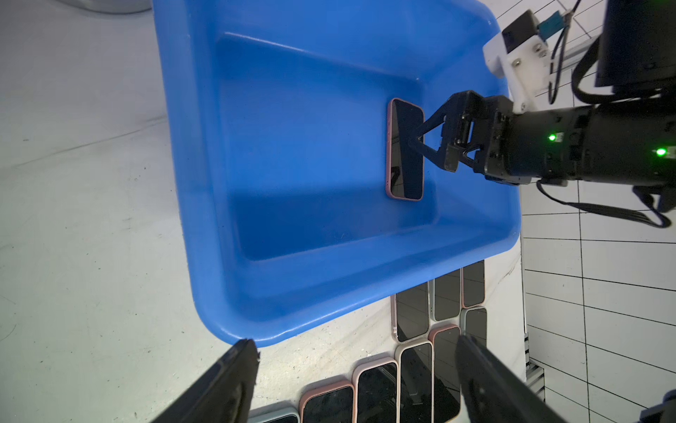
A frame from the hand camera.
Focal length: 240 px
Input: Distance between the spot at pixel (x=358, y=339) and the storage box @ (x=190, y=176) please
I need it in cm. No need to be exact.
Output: Roughly 30 centimetres in a straight line.
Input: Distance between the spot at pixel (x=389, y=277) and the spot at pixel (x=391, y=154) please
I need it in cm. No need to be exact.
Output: Roughly 20 centimetres in a straight line.
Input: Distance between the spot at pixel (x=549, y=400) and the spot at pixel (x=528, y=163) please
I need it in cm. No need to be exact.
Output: Roughly 72 centimetres in a straight line.
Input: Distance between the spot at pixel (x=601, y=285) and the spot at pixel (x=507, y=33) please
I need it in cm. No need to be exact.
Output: Roughly 59 centimetres in a straight line.
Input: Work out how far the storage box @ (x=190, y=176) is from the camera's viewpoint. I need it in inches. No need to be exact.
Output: It's about 6 inches away.
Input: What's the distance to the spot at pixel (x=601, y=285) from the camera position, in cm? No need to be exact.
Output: I'd say 49 centimetres.
